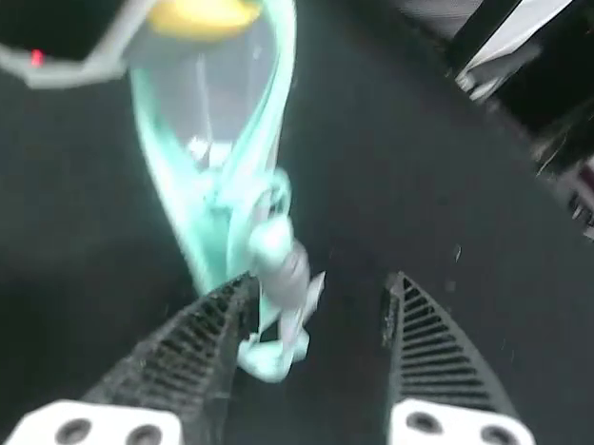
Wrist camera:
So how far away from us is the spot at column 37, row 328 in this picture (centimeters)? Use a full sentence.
The estimated depth of the spot at column 37, row 328 from the camera is 26.8 centimeters.
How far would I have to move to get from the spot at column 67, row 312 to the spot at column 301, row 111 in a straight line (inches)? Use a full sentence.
The direct distance between the spot at column 67, row 312 and the spot at column 301, row 111 works out to 9.6 inches.
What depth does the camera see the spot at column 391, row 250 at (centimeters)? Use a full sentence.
The spot at column 391, row 250 sits 36.9 centimeters from the camera.
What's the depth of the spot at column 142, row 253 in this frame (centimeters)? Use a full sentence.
The spot at column 142, row 253 appears at a camera distance of 30.2 centimeters.
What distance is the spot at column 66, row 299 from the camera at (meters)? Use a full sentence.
In this image, the depth of the spot at column 66, row 299 is roughly 0.278 meters.
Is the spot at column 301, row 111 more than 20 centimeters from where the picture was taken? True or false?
True.
